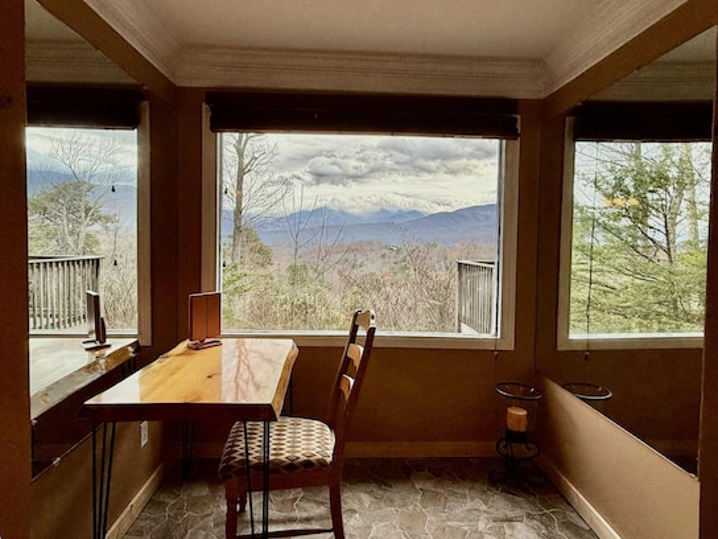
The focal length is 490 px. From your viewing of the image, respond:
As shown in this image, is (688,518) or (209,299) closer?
(688,518)

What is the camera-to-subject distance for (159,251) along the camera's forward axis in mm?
2753

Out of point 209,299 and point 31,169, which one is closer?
point 31,169

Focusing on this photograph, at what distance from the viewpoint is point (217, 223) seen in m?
3.04

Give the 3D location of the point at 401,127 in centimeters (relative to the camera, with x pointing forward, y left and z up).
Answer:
(294, -26, 87)

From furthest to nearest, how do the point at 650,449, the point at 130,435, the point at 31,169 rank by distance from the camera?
the point at 130,435, the point at 650,449, the point at 31,169

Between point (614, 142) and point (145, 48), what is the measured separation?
236 centimetres

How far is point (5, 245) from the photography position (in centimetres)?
154

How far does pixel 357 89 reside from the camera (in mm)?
2951

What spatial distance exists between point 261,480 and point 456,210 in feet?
6.55

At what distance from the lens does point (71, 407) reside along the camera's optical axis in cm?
179

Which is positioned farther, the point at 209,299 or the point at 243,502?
the point at 209,299

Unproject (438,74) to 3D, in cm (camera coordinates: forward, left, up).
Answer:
(294, -49, 119)

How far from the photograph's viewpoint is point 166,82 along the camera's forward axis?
9.07 ft

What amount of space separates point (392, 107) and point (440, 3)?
0.82 meters

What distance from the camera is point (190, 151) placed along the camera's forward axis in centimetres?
297

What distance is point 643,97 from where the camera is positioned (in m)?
2.05

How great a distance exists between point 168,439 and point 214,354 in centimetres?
93

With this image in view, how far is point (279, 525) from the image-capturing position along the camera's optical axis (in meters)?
2.37

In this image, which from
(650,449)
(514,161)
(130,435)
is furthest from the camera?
(514,161)

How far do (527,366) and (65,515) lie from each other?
8.41 feet

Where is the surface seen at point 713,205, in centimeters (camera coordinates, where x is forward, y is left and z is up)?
(169, -123, 22)

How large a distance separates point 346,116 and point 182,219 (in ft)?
3.91
